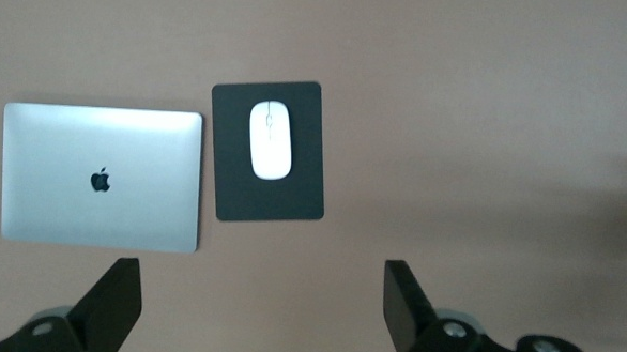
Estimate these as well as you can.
Operator: After a 0.34 m push forward along its pointing axis, is the end effector still shy of the white mouse @ x=269, y=120? Yes or no?
Robot: Yes
Operator: Looking through the gripper camera, what's the vertical distance between the gripper's aim line and the white mouse @ x=269, y=120? (Unit: m) A rough figure will do. Use signs: + is down.
Robot: -0.03
